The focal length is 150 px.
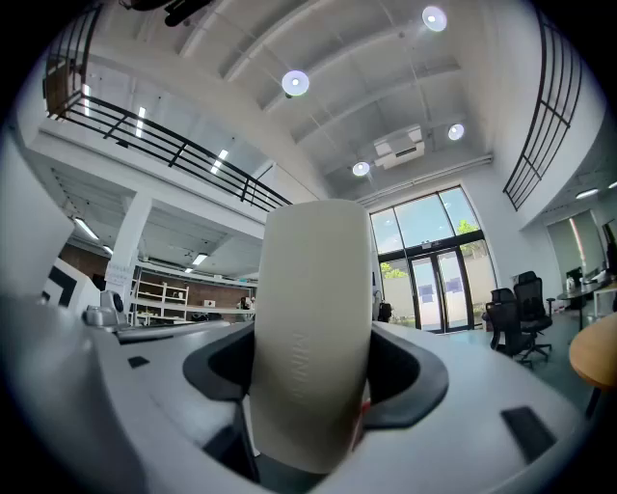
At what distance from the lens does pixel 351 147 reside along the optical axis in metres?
3.762

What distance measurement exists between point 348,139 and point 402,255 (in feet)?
12.356

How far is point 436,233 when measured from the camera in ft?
11.306

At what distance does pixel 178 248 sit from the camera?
2.740m

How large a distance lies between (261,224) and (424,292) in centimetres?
444.1

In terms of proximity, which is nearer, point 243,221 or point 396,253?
point 243,221

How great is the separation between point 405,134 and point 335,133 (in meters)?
1.857

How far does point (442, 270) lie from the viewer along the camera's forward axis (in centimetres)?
319.1

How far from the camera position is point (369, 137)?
133.38 inches

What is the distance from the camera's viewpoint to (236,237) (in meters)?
2.378

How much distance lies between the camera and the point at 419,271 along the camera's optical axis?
3585 millimetres

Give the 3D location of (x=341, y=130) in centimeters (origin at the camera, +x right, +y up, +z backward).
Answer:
(85.5, 330.2, -331.6)

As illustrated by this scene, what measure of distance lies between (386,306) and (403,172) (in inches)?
161.25

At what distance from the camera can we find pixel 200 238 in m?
2.733

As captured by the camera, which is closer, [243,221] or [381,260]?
[243,221]

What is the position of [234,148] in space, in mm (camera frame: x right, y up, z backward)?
(-2166, 2912, -3373)

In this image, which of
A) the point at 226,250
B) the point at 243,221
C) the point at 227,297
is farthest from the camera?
the point at 227,297

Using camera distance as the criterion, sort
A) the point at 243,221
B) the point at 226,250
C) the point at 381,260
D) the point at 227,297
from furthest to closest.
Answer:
the point at 227,297 → the point at 381,260 → the point at 226,250 → the point at 243,221

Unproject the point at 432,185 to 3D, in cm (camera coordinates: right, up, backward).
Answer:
(370.7, 196.9, -346.3)

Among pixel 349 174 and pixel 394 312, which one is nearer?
pixel 394 312

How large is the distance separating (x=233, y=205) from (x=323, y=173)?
376.2 centimetres

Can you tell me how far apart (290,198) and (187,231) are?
8.353ft

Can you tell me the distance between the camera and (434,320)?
3016 mm
